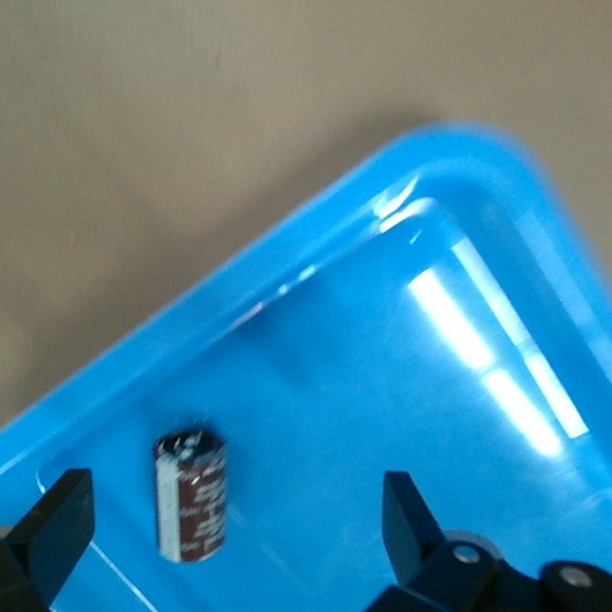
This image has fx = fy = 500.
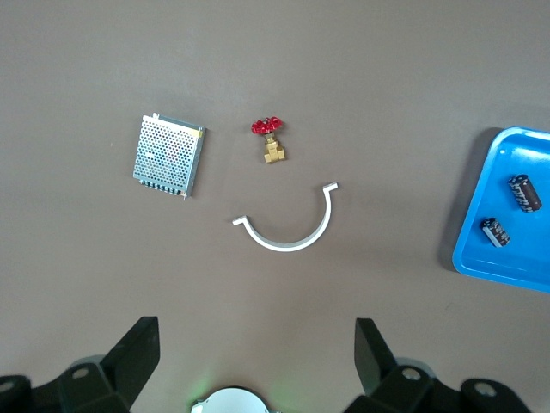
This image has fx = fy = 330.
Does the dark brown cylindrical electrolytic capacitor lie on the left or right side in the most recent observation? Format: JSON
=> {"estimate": "right"}
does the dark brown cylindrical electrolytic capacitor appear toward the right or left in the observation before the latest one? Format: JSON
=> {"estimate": "left"}
